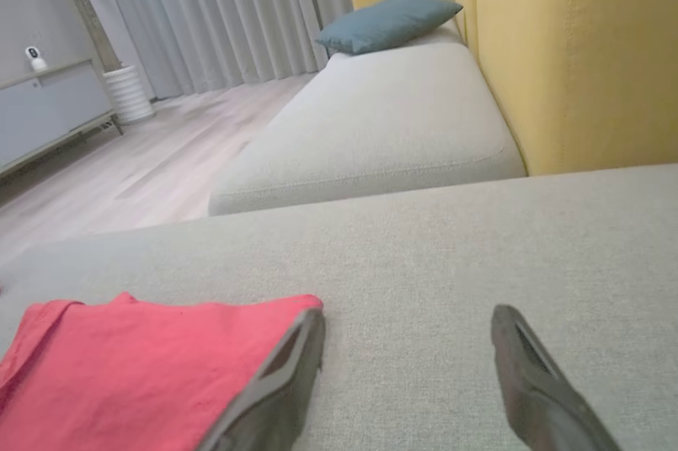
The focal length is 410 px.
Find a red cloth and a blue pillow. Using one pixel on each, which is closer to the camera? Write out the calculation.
Red cloth: pixel (121, 374), depth ≈ 25.4 cm
Blue pillow: pixel (380, 27), depth ≈ 154.5 cm
Comparison: 25.4 < 154.5
Closer: red cloth
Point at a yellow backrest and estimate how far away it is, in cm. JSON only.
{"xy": [634, 45], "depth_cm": 48.7}
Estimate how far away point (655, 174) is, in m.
0.450
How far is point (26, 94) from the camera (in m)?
2.147
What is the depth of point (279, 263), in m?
0.398
